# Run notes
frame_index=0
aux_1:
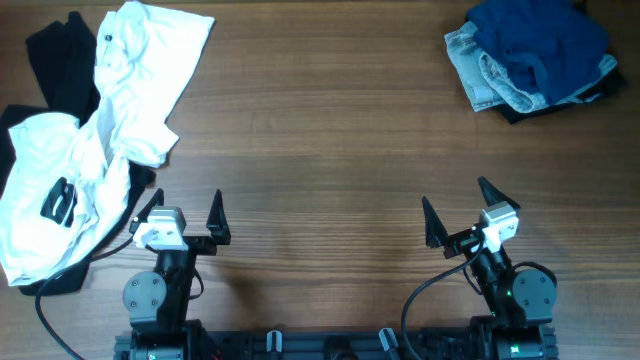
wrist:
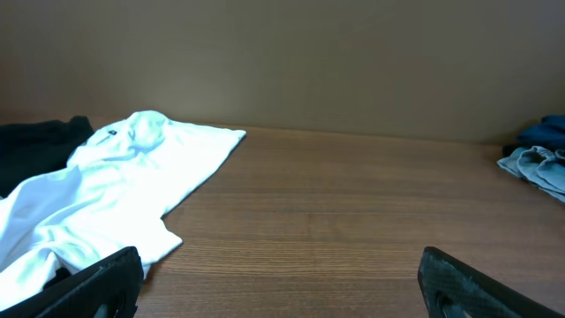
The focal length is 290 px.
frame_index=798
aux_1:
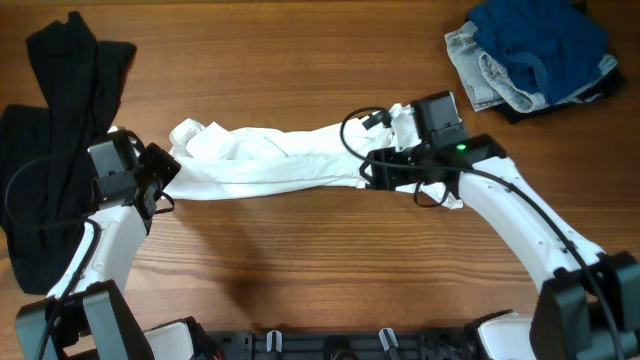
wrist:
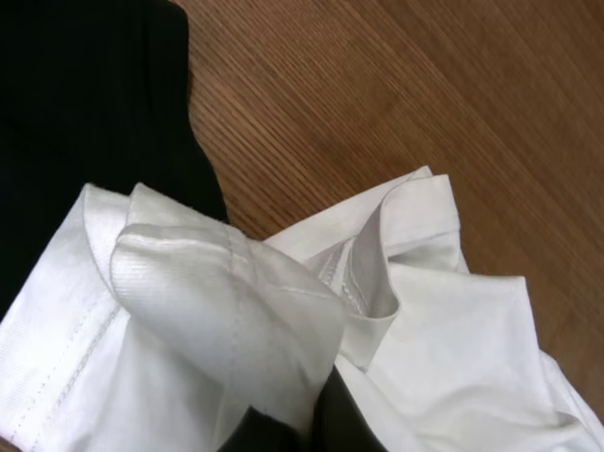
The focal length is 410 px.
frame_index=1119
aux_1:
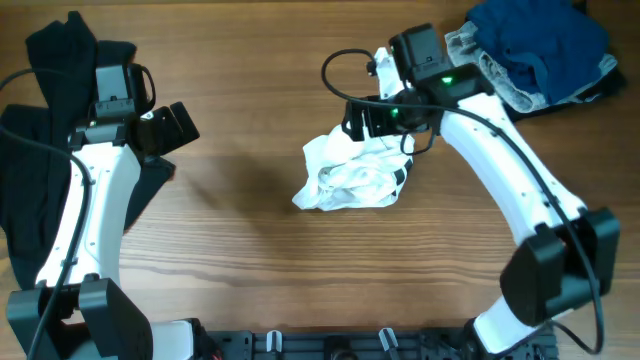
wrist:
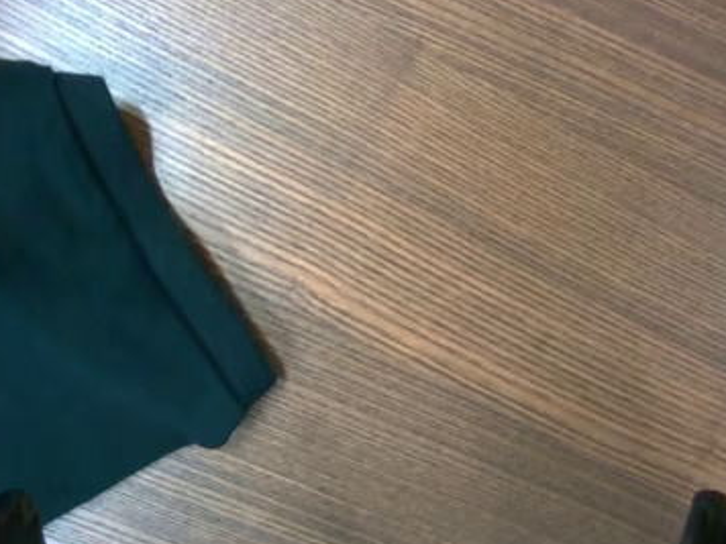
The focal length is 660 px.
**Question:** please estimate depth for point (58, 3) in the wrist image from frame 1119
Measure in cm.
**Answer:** ~22.6 centimetres

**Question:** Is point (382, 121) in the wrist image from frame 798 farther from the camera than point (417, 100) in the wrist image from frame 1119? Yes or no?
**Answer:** no

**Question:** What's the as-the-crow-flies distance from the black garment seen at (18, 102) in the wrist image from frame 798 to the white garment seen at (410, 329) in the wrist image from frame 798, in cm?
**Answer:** ~16.2 centimetres

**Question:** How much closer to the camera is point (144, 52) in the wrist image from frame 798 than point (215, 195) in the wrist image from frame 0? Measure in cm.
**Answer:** 26.8 centimetres

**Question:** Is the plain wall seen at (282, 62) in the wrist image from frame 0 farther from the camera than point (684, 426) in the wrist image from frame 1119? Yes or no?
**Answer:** yes

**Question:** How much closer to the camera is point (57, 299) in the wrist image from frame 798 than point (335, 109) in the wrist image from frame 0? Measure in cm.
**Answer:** 49.5 centimetres

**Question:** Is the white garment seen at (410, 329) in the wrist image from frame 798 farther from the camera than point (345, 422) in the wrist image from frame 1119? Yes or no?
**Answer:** no

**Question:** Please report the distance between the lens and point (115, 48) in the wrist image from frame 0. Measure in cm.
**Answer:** ~52.6 centimetres

